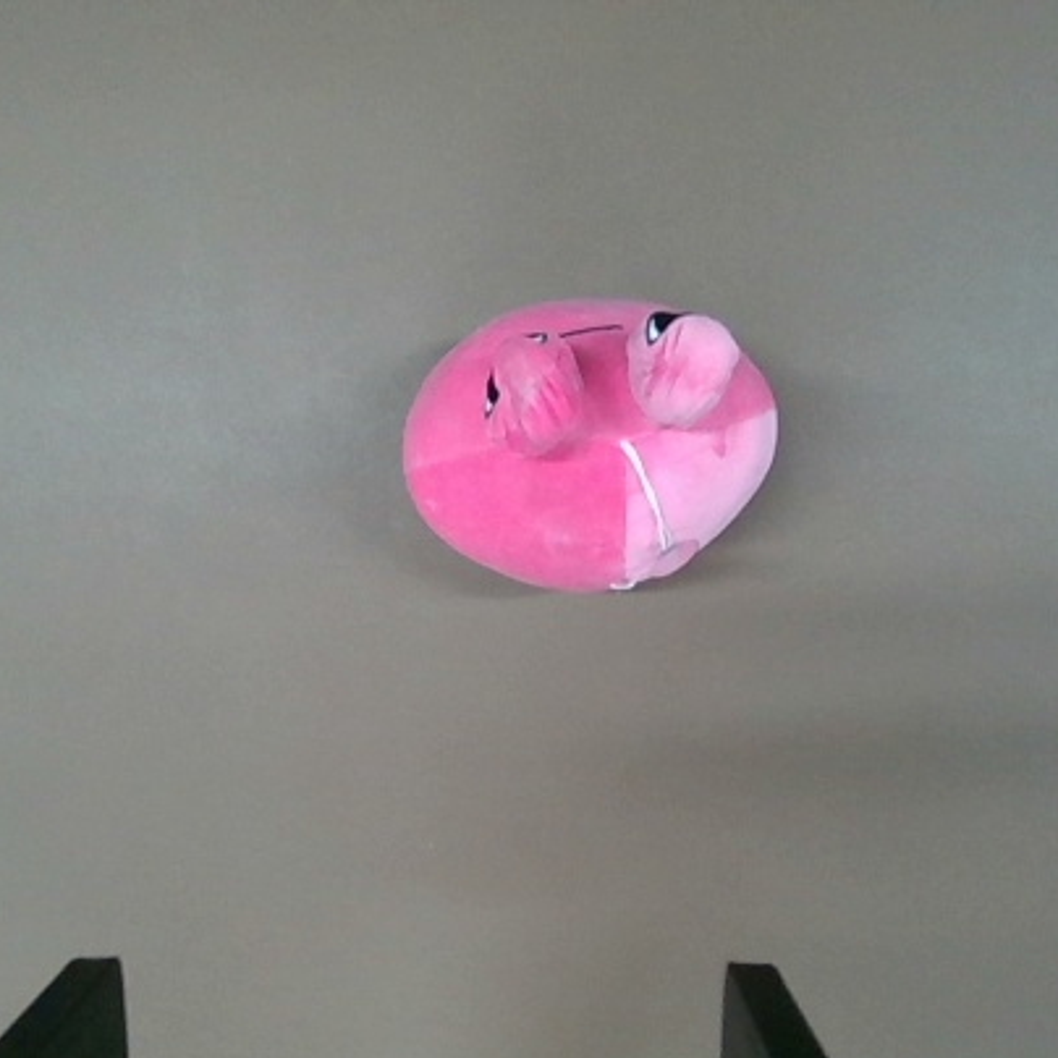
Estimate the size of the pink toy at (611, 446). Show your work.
Physical span: about 18.4 cm
Endpoints: (404, 446), (773, 446)
Span in pixels = 773 - 404 = 369 px
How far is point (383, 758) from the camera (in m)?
0.633
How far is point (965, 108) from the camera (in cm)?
56.0
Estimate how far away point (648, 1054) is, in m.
0.655
